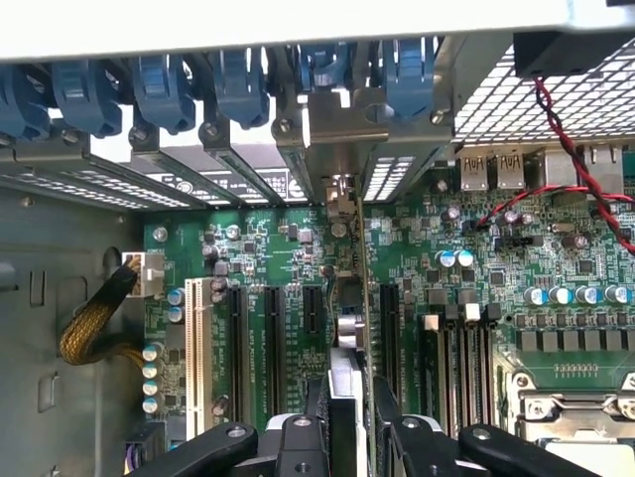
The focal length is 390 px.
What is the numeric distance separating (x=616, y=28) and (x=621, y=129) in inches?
5.05

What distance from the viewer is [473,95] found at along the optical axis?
12.7cm

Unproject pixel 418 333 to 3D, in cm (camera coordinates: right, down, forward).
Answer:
(5.4, 4.8, 20.8)

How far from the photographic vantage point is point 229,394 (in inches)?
8.30

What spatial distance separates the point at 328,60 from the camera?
0.312 ft

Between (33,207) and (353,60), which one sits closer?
(353,60)

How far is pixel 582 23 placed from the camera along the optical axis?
6.2 cm

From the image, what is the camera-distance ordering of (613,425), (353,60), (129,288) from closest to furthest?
1. (353,60)
2. (129,288)
3. (613,425)

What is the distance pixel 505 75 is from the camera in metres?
0.112

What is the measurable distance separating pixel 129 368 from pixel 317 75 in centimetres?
19.1

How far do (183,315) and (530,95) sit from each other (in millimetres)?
187

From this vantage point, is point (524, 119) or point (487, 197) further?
point (487, 197)

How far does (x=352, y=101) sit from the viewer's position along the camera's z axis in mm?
104

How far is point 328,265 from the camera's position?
21.2 cm

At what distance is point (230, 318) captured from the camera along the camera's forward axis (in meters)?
0.206

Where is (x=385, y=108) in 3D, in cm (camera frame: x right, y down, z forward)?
(1.8, -3.6, 10.3)

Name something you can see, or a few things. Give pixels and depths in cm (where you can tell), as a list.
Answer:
- motherboard [269, 249]: 21.6 cm
- gpu [347, 333]

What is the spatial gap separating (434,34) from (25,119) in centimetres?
10.1
